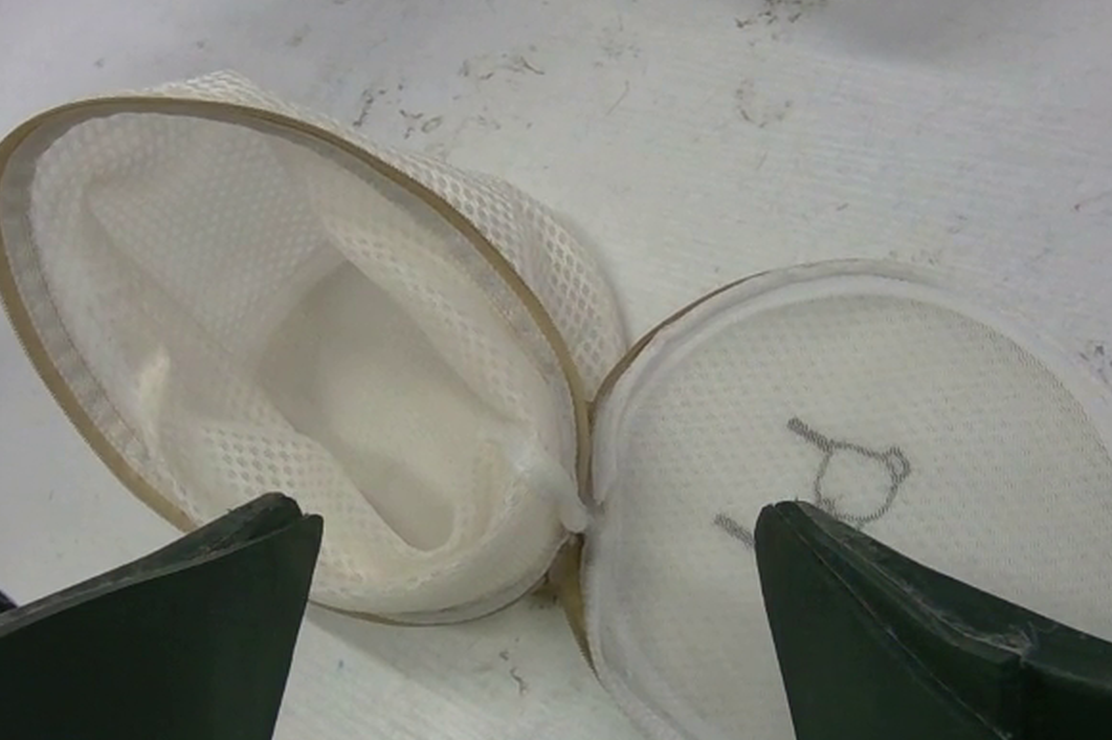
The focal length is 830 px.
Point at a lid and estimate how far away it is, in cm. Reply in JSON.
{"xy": [833, 389], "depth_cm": 26.2}
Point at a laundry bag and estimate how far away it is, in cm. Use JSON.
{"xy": [314, 318], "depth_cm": 33.9}
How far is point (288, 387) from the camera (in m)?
0.33
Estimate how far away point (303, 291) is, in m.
0.35
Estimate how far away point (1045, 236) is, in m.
0.26
